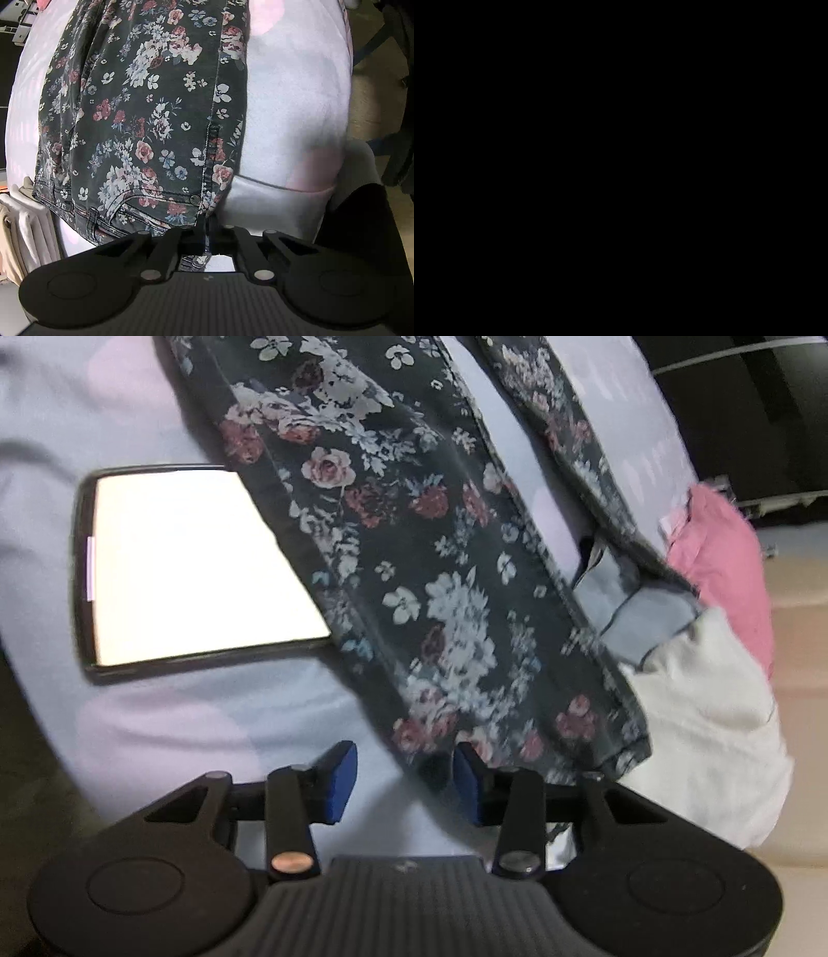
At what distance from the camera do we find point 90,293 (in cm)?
4.4

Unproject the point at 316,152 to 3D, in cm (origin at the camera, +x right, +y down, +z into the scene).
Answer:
(6.9, -1.4, 11.3)

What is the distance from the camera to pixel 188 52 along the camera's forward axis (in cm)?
12.4

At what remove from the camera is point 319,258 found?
0.06 m

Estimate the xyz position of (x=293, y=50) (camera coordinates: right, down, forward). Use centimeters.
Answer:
(5.6, -8.4, 10.1)

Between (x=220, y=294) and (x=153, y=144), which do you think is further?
(x=153, y=144)

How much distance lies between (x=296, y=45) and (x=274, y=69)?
2.5 cm

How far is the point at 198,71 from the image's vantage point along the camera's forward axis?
0.405ft

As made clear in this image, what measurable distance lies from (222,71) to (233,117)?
0.03 m

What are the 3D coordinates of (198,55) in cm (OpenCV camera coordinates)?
(-0.9, -8.7, 12.2)

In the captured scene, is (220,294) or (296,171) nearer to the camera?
(220,294)

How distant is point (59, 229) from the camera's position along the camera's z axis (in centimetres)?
27.1

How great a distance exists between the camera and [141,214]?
15.5 cm

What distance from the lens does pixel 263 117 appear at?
11.8 cm

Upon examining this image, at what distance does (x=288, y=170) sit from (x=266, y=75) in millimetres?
65

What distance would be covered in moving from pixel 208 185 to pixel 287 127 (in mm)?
66

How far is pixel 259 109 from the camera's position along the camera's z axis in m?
0.12

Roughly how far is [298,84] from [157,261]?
12.7cm

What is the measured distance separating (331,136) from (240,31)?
97mm

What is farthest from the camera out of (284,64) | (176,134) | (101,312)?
(176,134)

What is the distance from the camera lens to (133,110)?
148mm

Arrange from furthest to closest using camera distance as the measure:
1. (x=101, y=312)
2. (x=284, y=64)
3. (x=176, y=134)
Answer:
(x=176, y=134) > (x=284, y=64) > (x=101, y=312)

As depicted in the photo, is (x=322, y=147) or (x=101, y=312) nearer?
(x=101, y=312)
